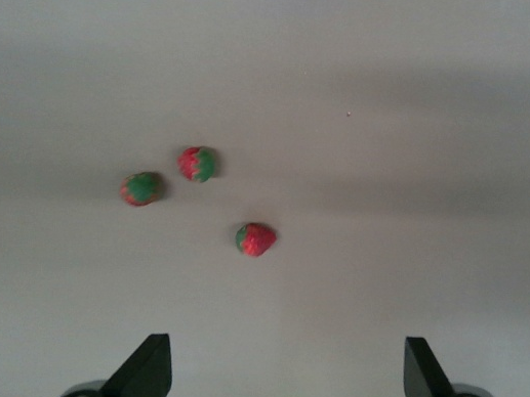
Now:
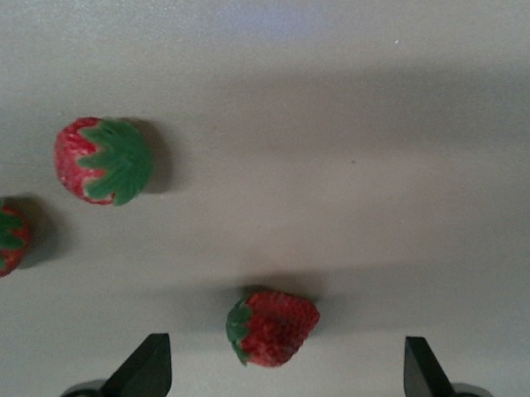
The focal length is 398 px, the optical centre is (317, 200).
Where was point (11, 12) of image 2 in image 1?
[168, 103]
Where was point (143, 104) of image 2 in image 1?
[212, 142]
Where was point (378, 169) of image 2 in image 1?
[307, 178]
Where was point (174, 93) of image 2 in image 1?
[226, 139]
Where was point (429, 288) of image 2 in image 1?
[327, 232]
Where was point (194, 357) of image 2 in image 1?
[217, 252]
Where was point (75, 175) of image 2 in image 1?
[188, 171]
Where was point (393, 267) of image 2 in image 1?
[311, 221]
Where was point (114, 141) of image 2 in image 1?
[204, 159]
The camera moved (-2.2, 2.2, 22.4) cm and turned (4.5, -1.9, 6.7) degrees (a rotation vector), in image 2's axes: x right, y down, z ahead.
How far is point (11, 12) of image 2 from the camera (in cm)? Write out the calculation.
Same point in image 1: (168, 103)
Lens distortion: small
Without the rotation = (168, 103) rotated by (-4.5, 1.9, -6.7) degrees = (177, 153)
Disparity in x = 177 - 11 = 166 px
Pixels from centre = 177 - 317 = -140 px
Depth = (focal length * move right - pixels from centre * move ahead) / disparity = (398 * (-2.2) - (-140) * 22.4) / 166 = (-875.6 - (-3136)) / 166 = 2260.4 / 166 = 13.6 cm
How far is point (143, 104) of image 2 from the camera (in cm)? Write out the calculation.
Same point in image 1: (212, 142)
Lens distortion: small
Without the rotation = (212, 142) rotated by (-4.5, 1.9, -6.7) degrees = (223, 186)
Disparity in y = 186 - 104 = 82 px
Pixels from centre = 186 - 200 = -14 px
Depth = (focal length * move down - pixels from centre * move ahead) / disparity = (398 * 2.2 - (-14) * 22.4) / 82 = (875.6 - (-313.6)) / 82 = 1189.2 / 82 = 14.5 cm
